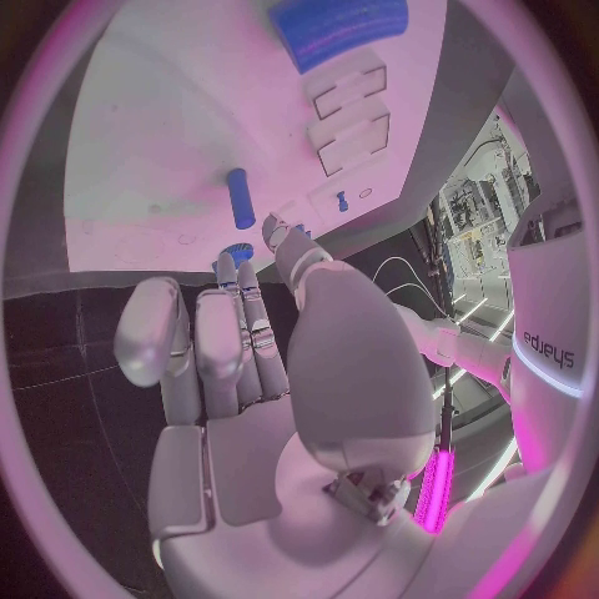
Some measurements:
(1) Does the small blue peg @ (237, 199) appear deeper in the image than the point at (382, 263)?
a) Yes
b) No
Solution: b
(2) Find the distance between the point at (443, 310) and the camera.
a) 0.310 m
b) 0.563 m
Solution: b
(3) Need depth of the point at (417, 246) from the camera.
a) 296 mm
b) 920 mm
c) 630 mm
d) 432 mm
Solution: c
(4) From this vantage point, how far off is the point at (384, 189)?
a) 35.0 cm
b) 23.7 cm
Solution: b
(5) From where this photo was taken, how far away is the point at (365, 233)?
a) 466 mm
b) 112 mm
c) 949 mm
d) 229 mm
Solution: a
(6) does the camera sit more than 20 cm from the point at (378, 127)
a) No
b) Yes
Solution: a
